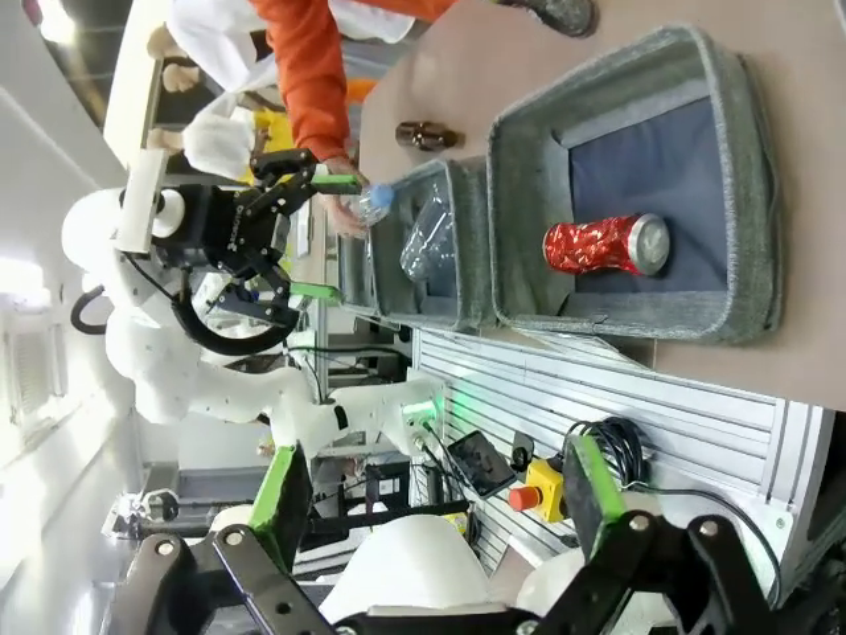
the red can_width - 46 mm
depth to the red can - 396 mm
